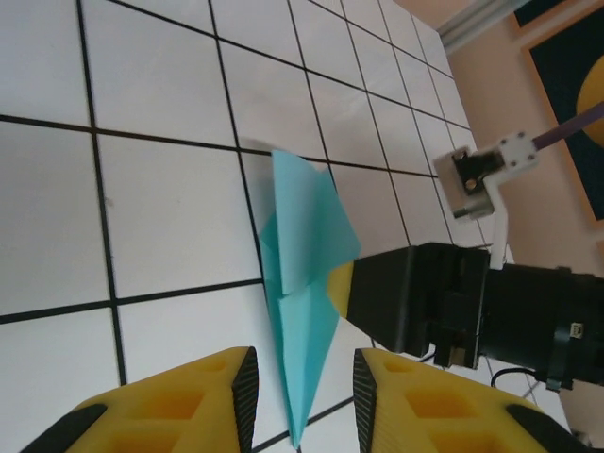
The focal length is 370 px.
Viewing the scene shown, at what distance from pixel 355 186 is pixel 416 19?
1.397 feet

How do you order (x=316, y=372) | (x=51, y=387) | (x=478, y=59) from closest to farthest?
1. (x=51, y=387)
2. (x=316, y=372)
3. (x=478, y=59)

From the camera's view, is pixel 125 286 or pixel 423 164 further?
pixel 423 164

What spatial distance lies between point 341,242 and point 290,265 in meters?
0.07

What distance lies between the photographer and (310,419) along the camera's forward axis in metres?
0.26

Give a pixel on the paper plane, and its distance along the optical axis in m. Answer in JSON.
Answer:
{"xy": [300, 283], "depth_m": 0.280}

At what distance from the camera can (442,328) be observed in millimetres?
197

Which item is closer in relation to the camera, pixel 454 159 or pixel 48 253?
pixel 48 253

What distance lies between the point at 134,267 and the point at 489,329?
0.20 meters

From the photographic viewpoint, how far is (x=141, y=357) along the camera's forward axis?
19.7 cm

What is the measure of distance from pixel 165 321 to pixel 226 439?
6.25 inches

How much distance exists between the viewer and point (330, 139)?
14.29 inches

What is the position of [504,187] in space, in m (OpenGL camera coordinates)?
(0.361, 0.073, -0.656)

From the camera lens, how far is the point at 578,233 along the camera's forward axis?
23.00 inches

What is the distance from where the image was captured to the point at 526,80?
636 millimetres

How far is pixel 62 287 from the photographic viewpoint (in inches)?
7.19

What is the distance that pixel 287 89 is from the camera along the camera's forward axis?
342 millimetres

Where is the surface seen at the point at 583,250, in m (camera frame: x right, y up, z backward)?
(0.445, -0.034, -0.579)
